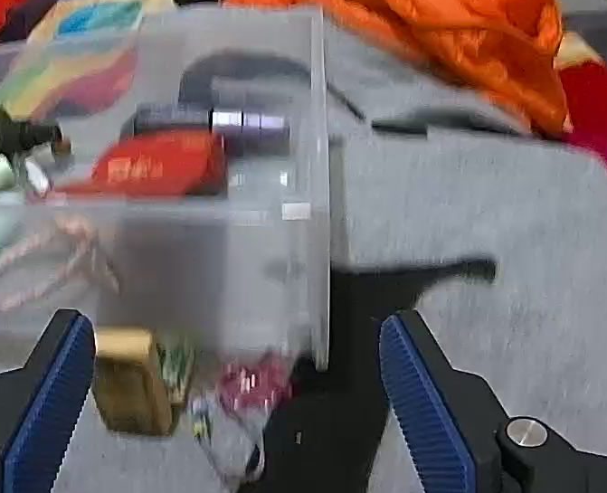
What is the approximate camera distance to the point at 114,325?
0.21 m

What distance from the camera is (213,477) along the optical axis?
6.80 inches

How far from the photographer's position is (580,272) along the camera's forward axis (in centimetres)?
23.1

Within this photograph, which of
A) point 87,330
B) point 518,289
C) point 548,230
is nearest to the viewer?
point 87,330

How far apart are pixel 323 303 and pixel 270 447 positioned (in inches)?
2.05

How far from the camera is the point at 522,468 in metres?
0.07

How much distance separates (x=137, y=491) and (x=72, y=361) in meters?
0.09

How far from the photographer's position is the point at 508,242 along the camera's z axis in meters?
0.24

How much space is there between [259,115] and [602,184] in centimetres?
20.3

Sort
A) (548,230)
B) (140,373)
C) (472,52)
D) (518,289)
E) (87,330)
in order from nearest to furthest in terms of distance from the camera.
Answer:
(87,330), (140,373), (518,289), (548,230), (472,52)

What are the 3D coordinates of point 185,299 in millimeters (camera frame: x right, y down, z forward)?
(-40, 19, 191)

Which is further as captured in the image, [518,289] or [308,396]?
[518,289]

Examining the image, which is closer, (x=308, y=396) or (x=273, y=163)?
(x=308, y=396)

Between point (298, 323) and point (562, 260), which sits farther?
point (562, 260)

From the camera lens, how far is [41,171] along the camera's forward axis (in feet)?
0.96

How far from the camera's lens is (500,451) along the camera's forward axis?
3.05 inches

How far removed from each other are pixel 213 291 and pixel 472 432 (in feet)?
0.39

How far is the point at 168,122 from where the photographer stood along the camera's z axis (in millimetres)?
289

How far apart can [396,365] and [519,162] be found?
0.717 feet

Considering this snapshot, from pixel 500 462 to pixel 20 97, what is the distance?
1.065 ft

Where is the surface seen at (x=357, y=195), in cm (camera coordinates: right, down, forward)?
(2.7, -2.4, 27.3)

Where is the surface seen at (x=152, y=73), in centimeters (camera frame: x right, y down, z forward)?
(-8.3, -9.6, 29.3)

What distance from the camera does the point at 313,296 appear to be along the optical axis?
184 mm
